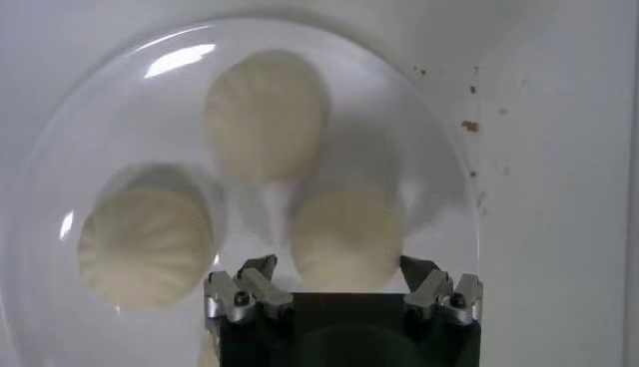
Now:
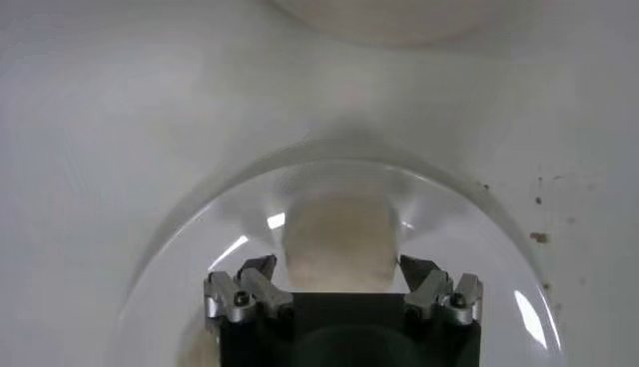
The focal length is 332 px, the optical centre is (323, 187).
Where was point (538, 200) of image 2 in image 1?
[473, 89]
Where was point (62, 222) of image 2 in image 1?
out of view
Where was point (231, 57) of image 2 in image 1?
out of view
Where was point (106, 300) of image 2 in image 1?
[12, 166]
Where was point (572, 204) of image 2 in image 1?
[505, 96]
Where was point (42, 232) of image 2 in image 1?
out of view
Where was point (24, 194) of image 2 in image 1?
out of view
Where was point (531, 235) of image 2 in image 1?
[463, 123]
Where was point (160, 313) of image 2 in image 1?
[71, 175]
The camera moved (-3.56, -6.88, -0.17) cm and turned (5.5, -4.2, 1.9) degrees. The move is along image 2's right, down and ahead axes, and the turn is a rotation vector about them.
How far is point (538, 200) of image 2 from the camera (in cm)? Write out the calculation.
Match in image 1: (473, 89)
Lens distortion: small
Corrected for the turn = (473, 89) rotated by (-5.5, 4.2, -1.9) degrees = (496, 115)
Parallax in y = 115 - 200 = -85 px
Pixels from centre = 115 - 187 = -72 px
Depth = (focal length * move down - pixels from centre * move ahead) / parallax = (332 * (-6.88) - (-72) * (-0.17)) / (-85) = (-2284.16 - 12.24) / (-85) = -2296.4 / (-85) = 27.0 cm
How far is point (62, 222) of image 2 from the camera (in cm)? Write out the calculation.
Match in image 1: out of view, so can't triangulate
Depth by eye ≈ 24.5 cm
